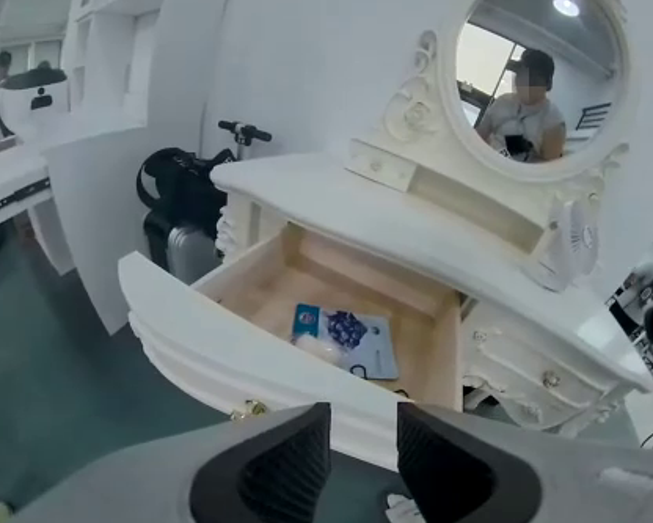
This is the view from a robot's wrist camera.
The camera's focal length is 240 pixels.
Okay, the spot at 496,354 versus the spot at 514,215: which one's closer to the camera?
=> spot at 496,354
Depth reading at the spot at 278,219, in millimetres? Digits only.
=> 410
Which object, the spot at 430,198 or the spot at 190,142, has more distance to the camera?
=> spot at 190,142
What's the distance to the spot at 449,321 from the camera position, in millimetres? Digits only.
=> 316
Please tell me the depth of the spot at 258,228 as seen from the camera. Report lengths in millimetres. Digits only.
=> 451
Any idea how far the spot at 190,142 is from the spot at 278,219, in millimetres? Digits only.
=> 805
